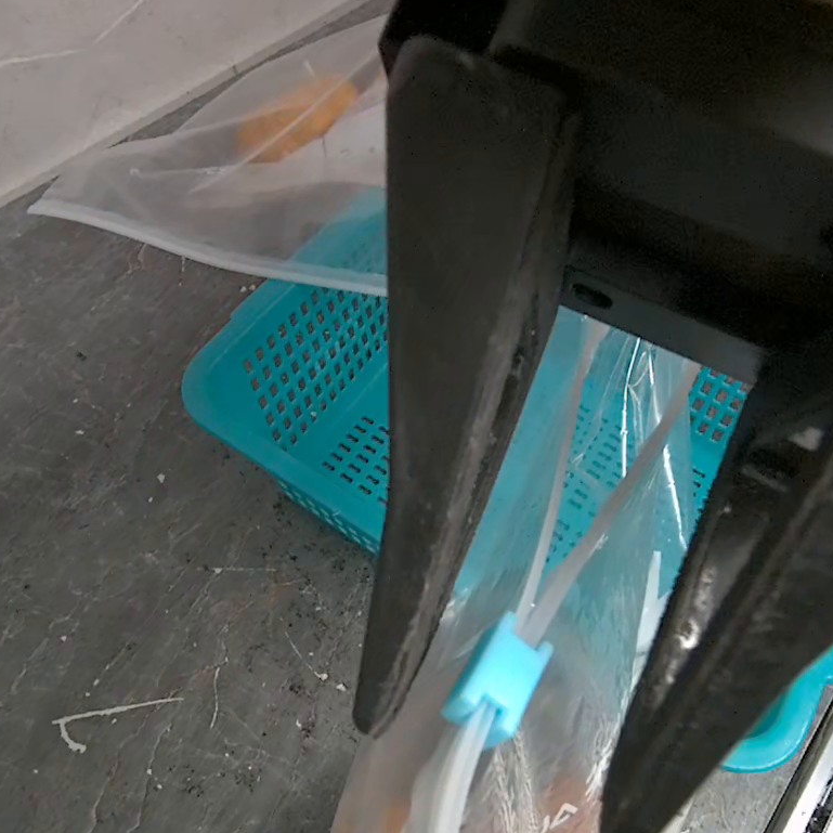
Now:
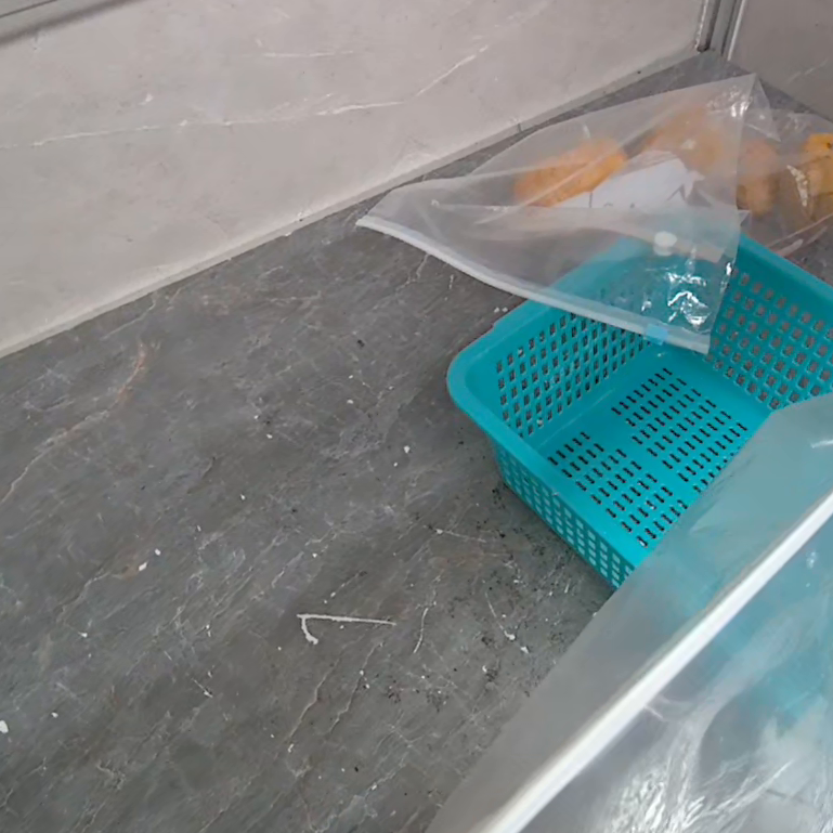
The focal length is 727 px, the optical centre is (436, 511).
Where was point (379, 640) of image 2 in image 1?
[165, 725]
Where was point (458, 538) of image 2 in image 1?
[243, 573]
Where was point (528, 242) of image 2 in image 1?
[257, 207]
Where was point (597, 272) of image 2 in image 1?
[344, 234]
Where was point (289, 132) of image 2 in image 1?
out of view
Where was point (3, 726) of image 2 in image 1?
out of view
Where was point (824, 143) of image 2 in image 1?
hidden
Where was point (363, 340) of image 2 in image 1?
[83, 352]
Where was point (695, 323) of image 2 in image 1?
hidden
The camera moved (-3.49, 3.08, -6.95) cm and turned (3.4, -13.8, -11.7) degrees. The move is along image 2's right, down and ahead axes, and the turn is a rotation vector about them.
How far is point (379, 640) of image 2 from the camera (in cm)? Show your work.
Match in image 1: (165, 725)
Lens distortion: small, but non-square pixels can throw off triangulation
Depth by eye ≈ 49.6 cm
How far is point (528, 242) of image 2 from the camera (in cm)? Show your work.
Match in image 1: (257, 207)
Lens distortion: small, but non-square pixels can throw off triangulation
Depth by eye ≈ 54.2 cm
